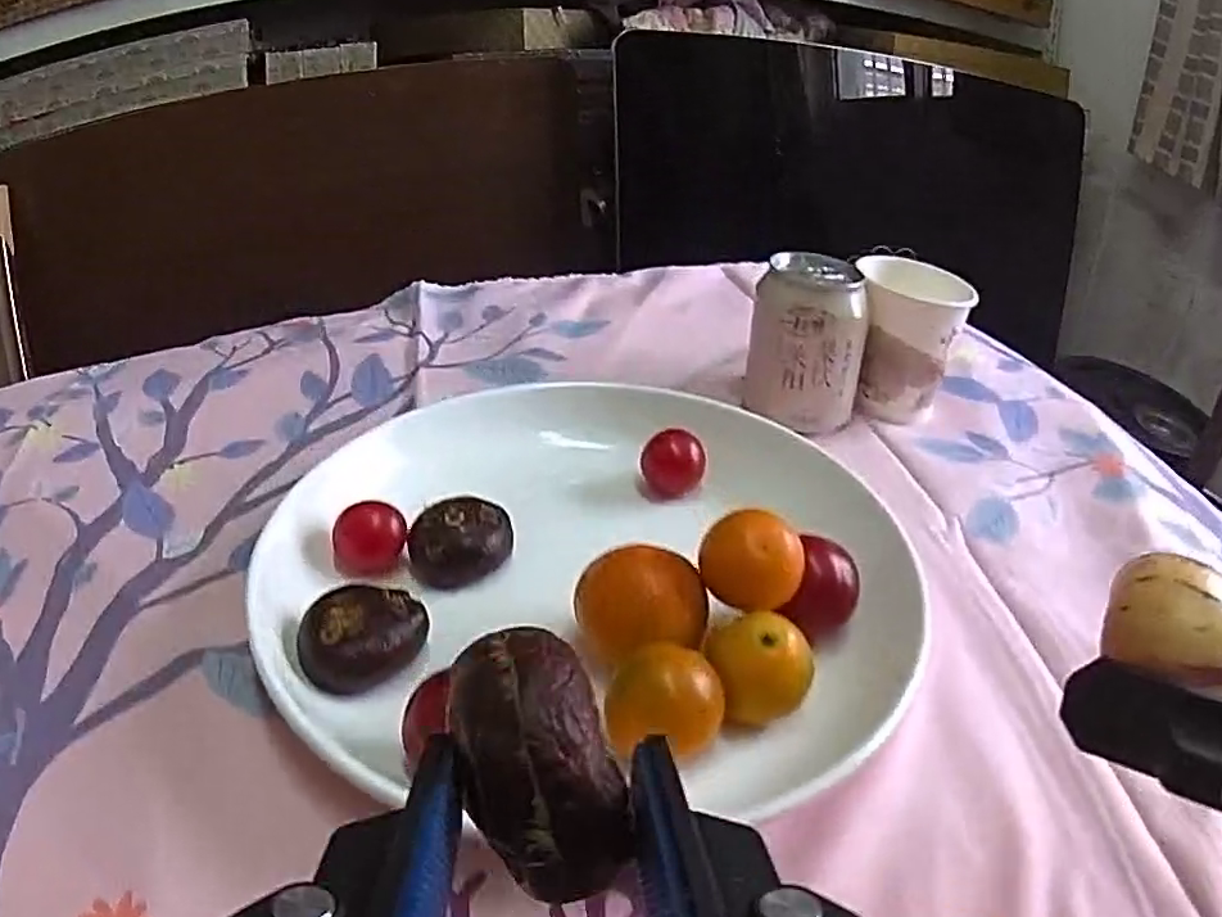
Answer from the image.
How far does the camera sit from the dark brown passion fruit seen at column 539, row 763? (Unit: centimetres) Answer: Estimated at 10.5cm.
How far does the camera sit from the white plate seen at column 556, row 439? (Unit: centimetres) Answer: That's 38.1cm.
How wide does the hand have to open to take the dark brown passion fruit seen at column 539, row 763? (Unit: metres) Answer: Something like 0.021m.
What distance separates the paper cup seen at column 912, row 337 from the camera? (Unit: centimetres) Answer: About 38.6cm.
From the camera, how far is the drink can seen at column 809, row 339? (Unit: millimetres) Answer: Depth: 381mm.
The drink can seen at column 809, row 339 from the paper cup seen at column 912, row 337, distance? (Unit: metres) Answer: Around 0.065m, point to point.
